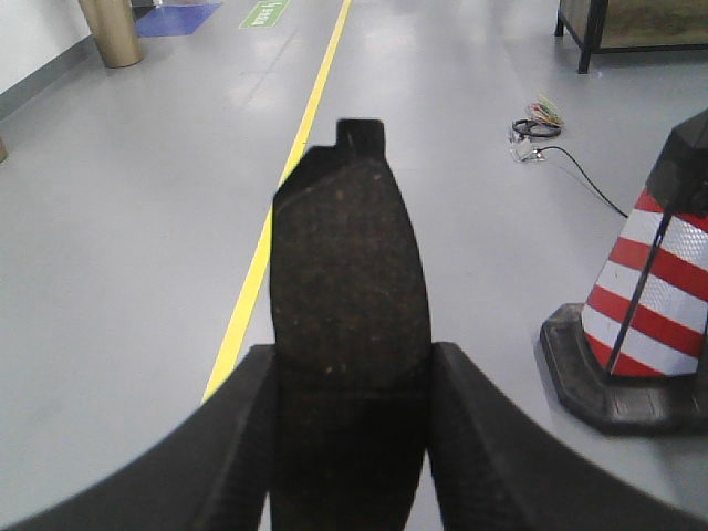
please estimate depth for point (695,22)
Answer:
About 8.7 feet.
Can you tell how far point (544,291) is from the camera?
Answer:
About 5.2 feet.
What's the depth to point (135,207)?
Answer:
About 7.0 feet.
